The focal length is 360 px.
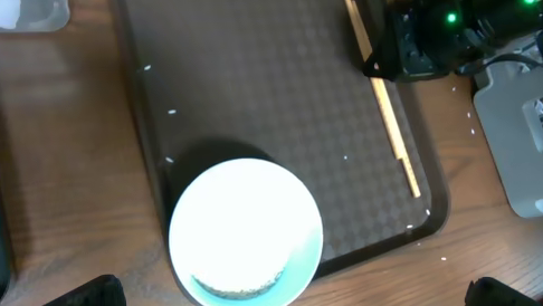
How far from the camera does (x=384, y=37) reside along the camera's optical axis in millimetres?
328

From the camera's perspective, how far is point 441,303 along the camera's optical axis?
1.221 feet

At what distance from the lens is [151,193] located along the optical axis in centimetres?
30.9

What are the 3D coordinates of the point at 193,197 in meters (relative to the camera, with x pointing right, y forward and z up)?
(-0.058, 0.279, -0.034)

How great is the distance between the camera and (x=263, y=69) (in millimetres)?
370

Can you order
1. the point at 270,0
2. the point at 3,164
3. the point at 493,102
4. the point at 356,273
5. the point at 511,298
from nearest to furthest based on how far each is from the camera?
1. the point at 511,298
2. the point at 3,164
3. the point at 356,273
4. the point at 270,0
5. the point at 493,102

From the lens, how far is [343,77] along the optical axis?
0.401m

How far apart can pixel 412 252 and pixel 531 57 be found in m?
0.263

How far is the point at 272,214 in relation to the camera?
1.051 feet

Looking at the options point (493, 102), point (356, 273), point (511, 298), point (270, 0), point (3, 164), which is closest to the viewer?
point (511, 298)

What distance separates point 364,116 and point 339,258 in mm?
156

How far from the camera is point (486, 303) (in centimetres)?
8.3

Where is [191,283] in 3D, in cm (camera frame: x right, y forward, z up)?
(-5.8, 26.7, -9.6)

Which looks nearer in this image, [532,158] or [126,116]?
[126,116]

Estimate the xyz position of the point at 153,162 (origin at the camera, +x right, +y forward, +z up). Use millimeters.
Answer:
(-98, 312, -8)

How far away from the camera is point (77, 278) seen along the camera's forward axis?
27.7 centimetres

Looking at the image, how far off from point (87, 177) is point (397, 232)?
0.969 feet

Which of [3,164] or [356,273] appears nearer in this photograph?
[3,164]

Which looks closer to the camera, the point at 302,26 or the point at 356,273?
the point at 356,273

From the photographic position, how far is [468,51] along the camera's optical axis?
0.279 metres

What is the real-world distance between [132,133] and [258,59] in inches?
5.56

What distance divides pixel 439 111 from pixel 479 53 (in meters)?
0.174

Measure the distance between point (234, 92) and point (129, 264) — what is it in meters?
0.176
